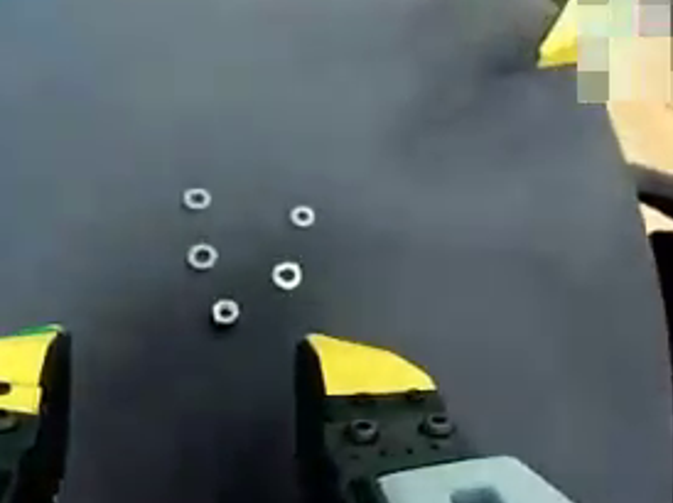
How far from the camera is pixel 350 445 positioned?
0.258 feet

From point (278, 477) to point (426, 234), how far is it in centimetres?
10.4

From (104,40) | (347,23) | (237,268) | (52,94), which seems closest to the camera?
(237,268)

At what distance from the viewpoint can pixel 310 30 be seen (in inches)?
10.68

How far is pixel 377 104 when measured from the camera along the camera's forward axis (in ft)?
0.791

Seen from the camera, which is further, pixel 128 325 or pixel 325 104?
pixel 325 104

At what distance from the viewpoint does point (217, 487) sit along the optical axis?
13.0cm

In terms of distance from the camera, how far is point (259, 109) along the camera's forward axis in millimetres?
222

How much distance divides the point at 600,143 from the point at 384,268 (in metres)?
0.164

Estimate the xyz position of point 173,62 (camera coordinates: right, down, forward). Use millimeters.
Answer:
(-77, -91, 230)

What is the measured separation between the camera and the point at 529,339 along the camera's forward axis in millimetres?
180

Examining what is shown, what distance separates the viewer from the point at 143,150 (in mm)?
194

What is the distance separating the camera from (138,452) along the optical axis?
0.129m

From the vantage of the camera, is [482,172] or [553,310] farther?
[482,172]

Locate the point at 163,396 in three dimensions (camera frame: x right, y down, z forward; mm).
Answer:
(-46, 43, 141)

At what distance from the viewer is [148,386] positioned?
14.1 cm

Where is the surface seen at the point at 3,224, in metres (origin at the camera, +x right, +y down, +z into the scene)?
(-0.116, -0.005, 0.158)

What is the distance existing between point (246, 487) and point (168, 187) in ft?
0.367

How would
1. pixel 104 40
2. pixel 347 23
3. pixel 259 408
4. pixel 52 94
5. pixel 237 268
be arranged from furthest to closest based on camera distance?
pixel 347 23 > pixel 104 40 > pixel 52 94 > pixel 237 268 > pixel 259 408

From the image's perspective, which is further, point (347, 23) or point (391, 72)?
point (347, 23)

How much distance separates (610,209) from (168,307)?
0.666ft

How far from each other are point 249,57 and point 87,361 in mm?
171

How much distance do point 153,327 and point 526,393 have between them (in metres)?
0.124
